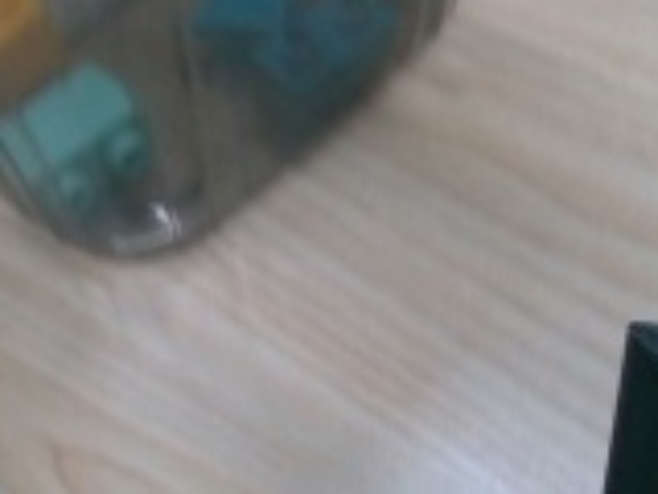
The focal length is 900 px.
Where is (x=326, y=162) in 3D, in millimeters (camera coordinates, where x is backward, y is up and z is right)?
(-216, 20, -1)

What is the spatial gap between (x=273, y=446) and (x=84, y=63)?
0.082 metres

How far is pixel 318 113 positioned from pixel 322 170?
0.016 metres

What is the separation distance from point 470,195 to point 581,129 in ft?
0.107

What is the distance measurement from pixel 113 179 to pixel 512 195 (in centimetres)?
9.1

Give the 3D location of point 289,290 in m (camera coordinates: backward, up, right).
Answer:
(-0.197, -0.010, -0.009)

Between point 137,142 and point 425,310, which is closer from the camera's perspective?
point 137,142

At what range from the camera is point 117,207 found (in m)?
0.182

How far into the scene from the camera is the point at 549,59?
0.233 meters

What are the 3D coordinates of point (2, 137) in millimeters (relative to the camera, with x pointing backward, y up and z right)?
(-160, 20, -60)

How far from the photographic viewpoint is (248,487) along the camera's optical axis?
0.565ft

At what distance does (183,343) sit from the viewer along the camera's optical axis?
0.623 feet

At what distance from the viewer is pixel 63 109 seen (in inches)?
5.97

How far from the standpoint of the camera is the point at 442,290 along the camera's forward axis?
197mm

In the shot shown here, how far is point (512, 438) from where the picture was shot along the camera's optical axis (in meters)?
0.178

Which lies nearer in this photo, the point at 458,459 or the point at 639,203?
the point at 458,459

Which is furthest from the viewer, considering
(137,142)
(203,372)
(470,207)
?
(470,207)

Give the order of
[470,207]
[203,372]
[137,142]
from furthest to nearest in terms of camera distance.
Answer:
[470,207] → [203,372] → [137,142]

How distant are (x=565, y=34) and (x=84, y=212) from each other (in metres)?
0.131

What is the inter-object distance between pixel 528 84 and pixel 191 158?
9.4cm

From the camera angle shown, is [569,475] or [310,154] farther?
[310,154]

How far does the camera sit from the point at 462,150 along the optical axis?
218mm

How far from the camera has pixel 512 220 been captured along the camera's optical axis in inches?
8.12
